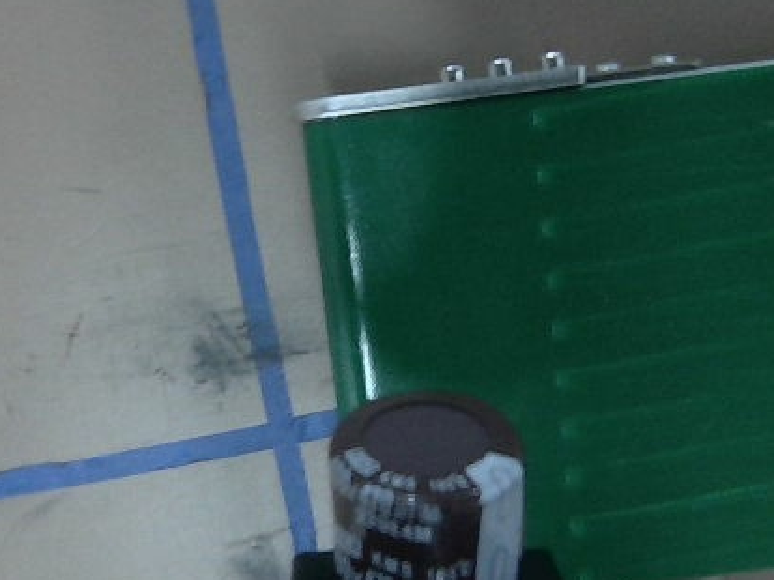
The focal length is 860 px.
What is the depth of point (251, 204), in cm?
31.8
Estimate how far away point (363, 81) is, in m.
0.31
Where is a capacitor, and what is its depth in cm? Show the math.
Location: (429, 493)
Edge pixels: (335, 566), (516, 566)
Apparent size = 516 − 335 = 181 px
Real size ≈ 2.9 cm
Distance = focal length × real size ÷ apparent size = 860 × 2.9 ÷ 181 = 13.8 cm
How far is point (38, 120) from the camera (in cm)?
31.4
